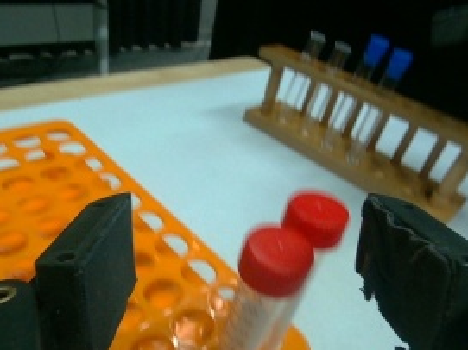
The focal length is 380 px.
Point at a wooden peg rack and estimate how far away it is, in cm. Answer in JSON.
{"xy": [380, 175], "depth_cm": 37.3}
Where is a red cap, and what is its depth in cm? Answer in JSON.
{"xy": [277, 256], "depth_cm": 10.5}
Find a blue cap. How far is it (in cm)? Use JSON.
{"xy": [401, 57], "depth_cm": 32.3}
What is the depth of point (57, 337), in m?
0.073
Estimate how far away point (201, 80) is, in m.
0.530
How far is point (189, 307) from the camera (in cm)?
17.2
